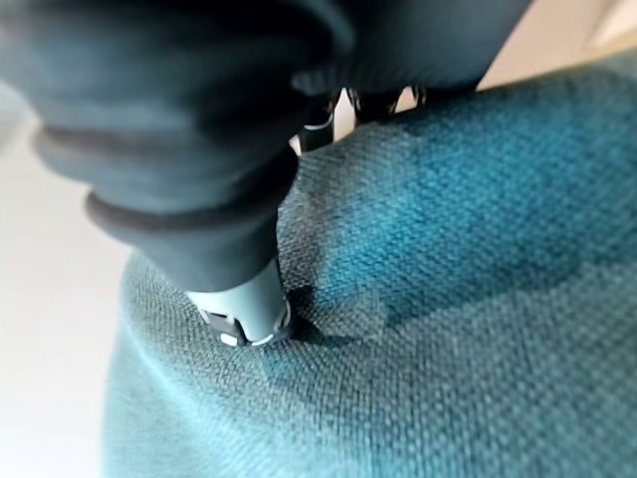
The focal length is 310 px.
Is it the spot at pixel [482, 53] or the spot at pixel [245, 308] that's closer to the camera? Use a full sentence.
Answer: In this photo, of the spot at pixel [482, 53] and the spot at pixel [245, 308], the one closer to the camera is the spot at pixel [482, 53].
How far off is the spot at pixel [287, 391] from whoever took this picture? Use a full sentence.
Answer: The range from the camera to the spot at pixel [287, 391] is 4.4 inches.
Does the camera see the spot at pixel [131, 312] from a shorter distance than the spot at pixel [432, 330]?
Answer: no
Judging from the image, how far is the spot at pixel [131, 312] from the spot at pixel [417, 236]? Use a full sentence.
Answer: Measured point to point, the spot at pixel [131, 312] and the spot at pixel [417, 236] are 5.2 inches apart.
